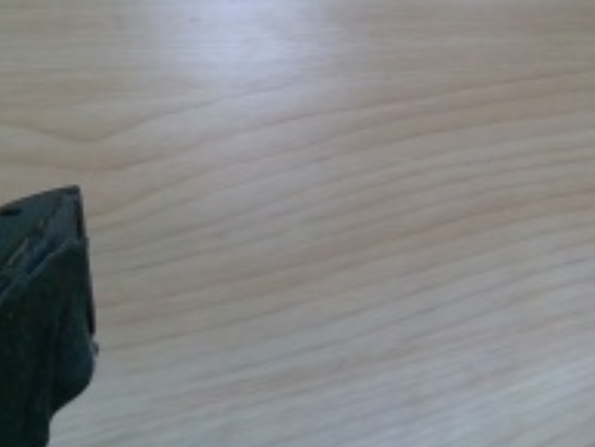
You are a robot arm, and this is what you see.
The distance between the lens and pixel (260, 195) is 6.5 inches.
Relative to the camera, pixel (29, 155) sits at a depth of 6.3 inches.
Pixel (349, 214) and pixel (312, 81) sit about 2.0 inches from each other.
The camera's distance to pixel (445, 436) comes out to 5.2 inches.
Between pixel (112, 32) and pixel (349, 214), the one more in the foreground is pixel (349, 214).
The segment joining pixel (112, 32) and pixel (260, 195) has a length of 2.9 inches.
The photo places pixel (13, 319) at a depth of 2.9 inches.
